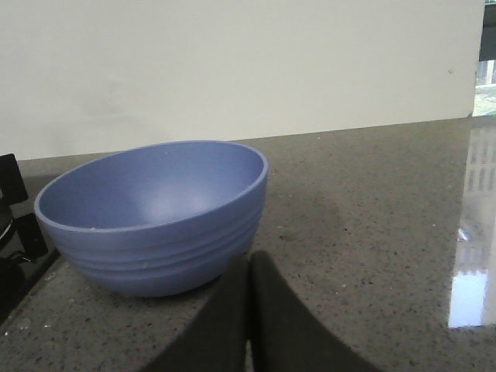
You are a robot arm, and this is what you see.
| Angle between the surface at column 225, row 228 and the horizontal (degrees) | 79 |
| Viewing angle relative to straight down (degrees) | 66 |
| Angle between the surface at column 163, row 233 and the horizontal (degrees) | 75 |
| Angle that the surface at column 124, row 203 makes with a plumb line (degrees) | 21 |
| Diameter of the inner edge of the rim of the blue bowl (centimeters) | 14 |
